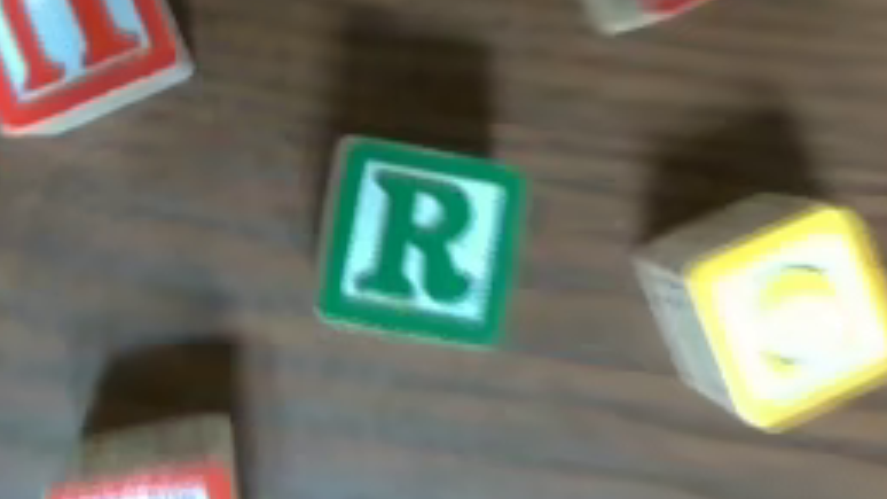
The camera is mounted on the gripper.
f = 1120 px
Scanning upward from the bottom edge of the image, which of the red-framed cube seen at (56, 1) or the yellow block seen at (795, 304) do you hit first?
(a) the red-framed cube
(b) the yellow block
(b)
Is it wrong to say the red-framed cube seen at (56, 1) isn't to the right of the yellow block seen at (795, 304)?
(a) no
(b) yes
(a)
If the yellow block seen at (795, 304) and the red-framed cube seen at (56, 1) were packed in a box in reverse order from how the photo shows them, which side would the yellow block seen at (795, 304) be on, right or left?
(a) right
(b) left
(b)
